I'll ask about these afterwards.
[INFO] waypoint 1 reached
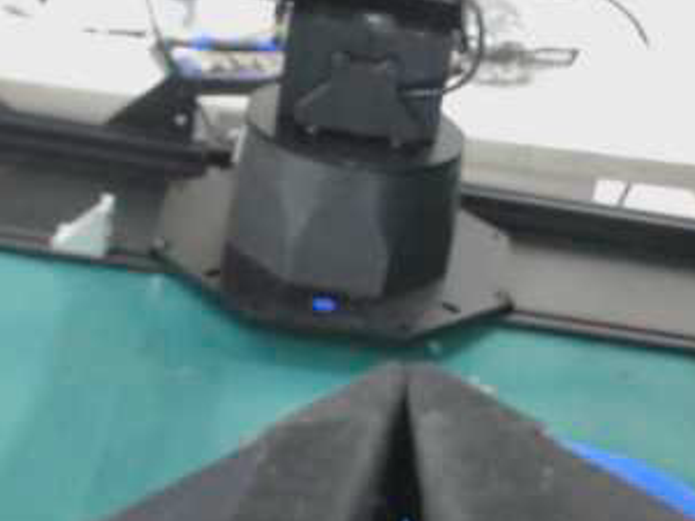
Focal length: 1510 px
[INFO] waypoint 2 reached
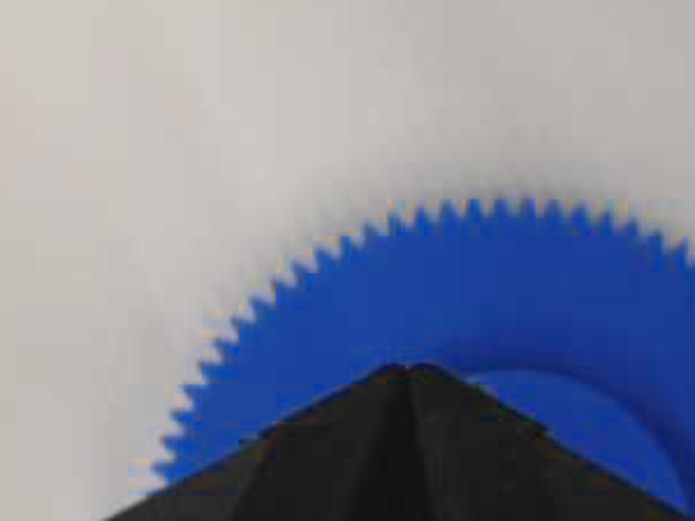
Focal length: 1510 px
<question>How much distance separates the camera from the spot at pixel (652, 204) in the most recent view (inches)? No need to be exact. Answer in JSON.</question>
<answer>{"value_in": 12}</answer>
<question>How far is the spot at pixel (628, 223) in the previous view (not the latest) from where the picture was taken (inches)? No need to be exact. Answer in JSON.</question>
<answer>{"value_in": 35}</answer>
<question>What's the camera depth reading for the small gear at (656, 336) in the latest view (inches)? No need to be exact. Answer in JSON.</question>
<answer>{"value_in": 11}</answer>
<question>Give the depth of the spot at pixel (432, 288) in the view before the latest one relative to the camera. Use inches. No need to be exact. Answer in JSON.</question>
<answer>{"value_in": 31}</answer>
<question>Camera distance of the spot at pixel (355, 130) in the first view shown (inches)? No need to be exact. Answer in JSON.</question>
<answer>{"value_in": 28}</answer>
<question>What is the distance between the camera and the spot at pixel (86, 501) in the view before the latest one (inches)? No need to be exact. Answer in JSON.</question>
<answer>{"value_in": 24}</answer>
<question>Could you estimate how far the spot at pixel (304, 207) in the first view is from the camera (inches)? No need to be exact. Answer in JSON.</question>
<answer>{"value_in": 29}</answer>
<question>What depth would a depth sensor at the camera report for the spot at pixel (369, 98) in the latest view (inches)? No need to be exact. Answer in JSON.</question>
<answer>{"value_in": 12}</answer>
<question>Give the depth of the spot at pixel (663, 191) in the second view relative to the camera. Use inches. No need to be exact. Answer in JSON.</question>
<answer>{"value_in": 12}</answer>
